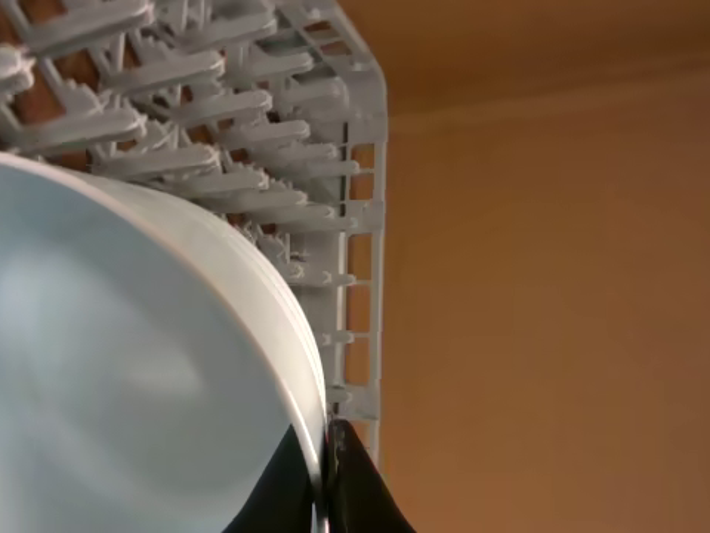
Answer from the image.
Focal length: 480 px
**Question:** What depth would a depth sensor at the camera report for the rack at 292,193? A rough figure will do.
**Answer:** 35cm from the camera.

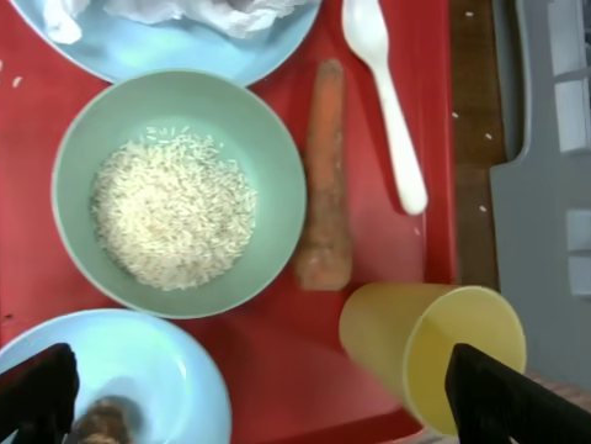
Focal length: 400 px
**Question:** What depth would a depth sensor at the camera report for the spot at 510,376? A rough figure will do.
**Answer:** 8cm from the camera.

